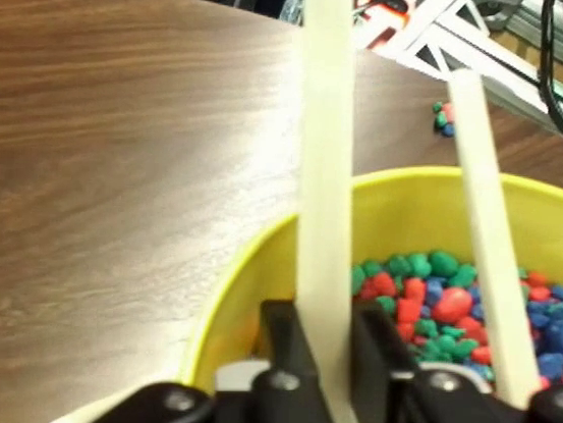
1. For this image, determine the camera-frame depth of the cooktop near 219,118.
can't see any cooktop
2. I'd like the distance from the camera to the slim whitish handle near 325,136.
16 centimeters
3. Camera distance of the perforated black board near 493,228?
not in view
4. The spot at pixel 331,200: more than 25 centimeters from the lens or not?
no
